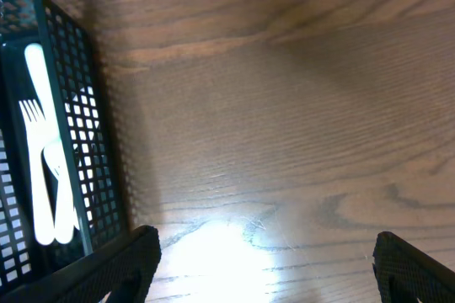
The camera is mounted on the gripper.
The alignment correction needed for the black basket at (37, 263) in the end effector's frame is 251 mm left and 167 mm down.
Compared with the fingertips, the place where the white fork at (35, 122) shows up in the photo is higher.
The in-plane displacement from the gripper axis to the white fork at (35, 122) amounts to 249 mm left and 23 mm down.
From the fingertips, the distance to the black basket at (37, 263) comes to 335 mm.
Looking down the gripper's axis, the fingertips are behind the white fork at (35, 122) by 205 mm.
